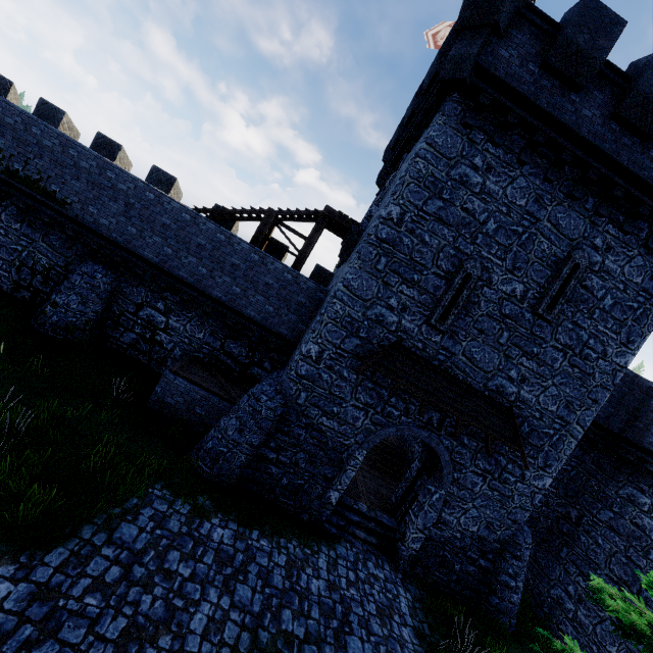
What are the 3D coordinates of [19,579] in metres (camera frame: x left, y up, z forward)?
(4.88, -4.02, 5.19)

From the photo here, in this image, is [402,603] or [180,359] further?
[180,359]

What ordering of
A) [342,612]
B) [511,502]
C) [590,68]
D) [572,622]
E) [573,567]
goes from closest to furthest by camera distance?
[342,612]
[590,68]
[511,502]
[572,622]
[573,567]

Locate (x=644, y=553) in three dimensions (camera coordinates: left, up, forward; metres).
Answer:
(-11.24, -8.03, 11.55)

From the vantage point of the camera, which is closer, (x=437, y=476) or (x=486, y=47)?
(x=486, y=47)

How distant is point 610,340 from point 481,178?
6.88m

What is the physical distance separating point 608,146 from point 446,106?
4.87m

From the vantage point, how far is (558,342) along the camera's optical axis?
10.7 m

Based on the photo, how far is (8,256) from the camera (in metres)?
13.0

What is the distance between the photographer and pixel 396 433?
1070 centimetres

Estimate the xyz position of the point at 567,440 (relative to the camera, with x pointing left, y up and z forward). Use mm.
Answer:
(-8216, -3874, 11117)

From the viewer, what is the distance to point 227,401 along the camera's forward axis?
11.7 meters

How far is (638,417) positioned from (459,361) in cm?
925

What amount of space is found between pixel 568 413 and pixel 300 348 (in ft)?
30.5

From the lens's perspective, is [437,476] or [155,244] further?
[155,244]

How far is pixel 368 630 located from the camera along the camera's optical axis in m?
7.85

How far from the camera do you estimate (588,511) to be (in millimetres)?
13836

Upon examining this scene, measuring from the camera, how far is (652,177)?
9766 mm

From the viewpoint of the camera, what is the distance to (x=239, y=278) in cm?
1303

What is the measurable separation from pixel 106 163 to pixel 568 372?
1812 centimetres

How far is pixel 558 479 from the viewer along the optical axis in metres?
14.5

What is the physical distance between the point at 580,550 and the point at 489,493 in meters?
6.30

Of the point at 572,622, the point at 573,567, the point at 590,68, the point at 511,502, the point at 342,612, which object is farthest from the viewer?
the point at 573,567
